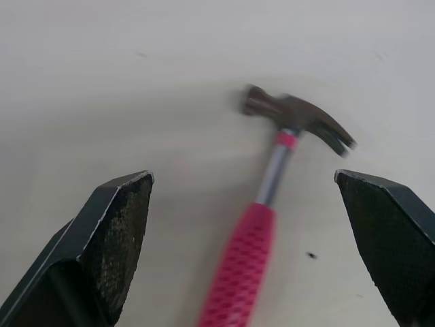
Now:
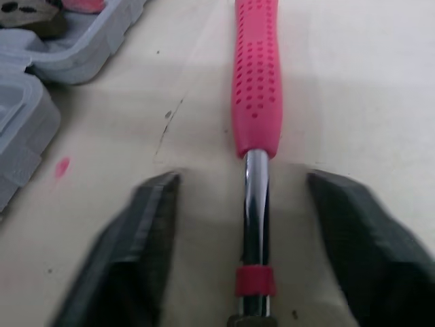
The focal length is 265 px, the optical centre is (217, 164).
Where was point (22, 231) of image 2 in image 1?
out of view
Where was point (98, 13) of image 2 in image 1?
out of view
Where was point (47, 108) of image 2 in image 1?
out of view
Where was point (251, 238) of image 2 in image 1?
moved
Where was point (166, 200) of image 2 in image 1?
on the gripper
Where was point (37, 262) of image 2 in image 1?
out of view
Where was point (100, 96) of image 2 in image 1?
out of view
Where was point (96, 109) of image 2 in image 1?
out of view
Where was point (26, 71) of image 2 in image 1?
out of view
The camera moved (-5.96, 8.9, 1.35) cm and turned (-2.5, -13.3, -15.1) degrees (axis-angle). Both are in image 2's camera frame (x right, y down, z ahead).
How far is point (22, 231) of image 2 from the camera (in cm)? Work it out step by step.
Match in image 1: out of view, so can't triangulate
Estimated depth ~ 9.5 cm
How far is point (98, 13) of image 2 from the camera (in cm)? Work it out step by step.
Match in image 1: out of view, so can't triangulate
Estimated depth ~ 14.2 cm
